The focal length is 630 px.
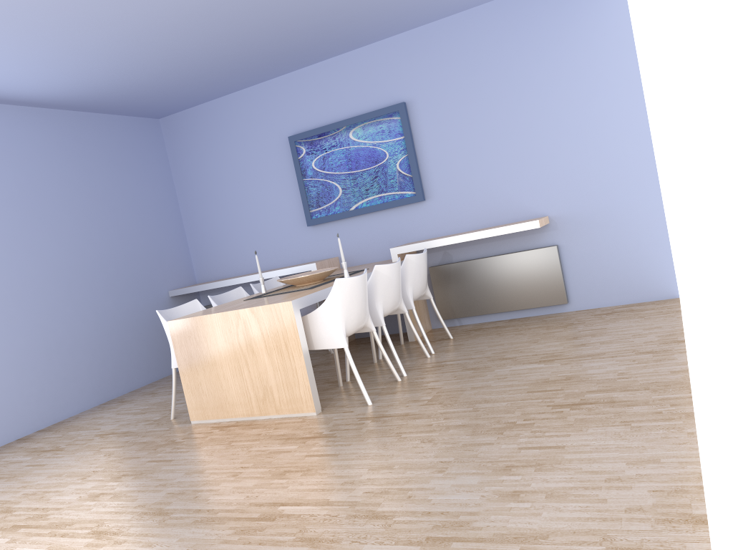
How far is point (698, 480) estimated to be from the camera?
2.12m

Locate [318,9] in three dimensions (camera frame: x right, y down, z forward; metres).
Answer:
(-0.36, -1.95, 4.67)

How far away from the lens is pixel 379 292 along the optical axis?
14.6 ft

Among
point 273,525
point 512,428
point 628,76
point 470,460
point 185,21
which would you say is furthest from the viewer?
point 628,76

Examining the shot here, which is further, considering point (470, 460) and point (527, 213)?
point (527, 213)

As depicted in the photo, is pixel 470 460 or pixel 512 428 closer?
pixel 470 460

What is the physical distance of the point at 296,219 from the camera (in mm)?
6433

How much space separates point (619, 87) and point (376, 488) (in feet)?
12.8

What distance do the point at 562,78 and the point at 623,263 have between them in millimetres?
1590

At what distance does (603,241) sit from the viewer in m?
5.24

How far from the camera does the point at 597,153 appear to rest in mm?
5156

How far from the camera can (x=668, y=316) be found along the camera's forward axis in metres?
4.50

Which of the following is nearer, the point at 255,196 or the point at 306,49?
the point at 306,49

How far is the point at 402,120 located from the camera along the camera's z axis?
5730 millimetres

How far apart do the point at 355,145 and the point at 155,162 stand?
2.32 meters

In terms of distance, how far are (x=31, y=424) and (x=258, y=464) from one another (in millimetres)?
2881

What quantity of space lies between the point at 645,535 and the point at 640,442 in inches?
27.6

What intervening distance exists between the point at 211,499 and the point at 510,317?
137 inches

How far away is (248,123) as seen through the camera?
256 inches

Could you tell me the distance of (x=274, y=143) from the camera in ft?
21.0

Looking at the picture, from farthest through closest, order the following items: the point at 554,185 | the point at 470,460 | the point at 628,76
1. the point at 554,185
2. the point at 628,76
3. the point at 470,460

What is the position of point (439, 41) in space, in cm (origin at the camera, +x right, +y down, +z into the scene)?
(64, -204, 556)

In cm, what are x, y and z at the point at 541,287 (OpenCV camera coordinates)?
(150, 11, 543)
